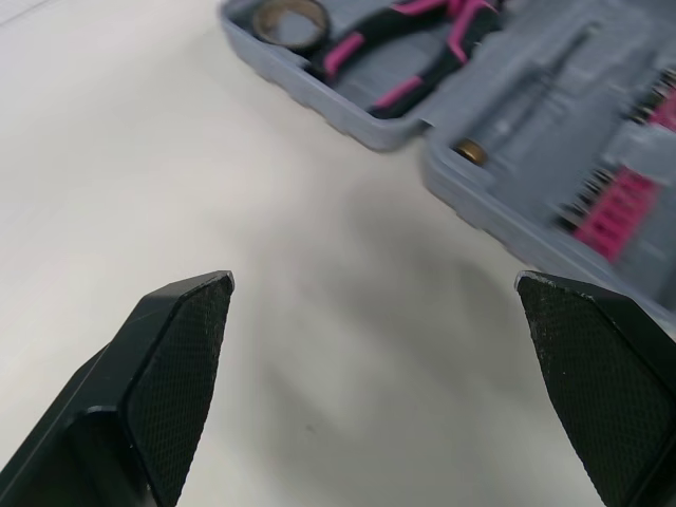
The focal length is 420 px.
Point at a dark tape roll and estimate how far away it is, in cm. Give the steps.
Pixel: (268, 15)
Opposite edges: (252, 28), (329, 28)
Size in the image = 329 − 252 = 77 px
True size ≈ 3.9 cm
Distance from the camera = focal length × true size ÷ size in the image = 420 × 3.9 ÷ 77 = 21.3 cm
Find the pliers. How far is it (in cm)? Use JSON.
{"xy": [475, 18], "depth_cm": 20.8}
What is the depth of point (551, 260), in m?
0.152
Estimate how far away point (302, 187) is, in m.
0.174
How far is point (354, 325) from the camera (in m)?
0.147
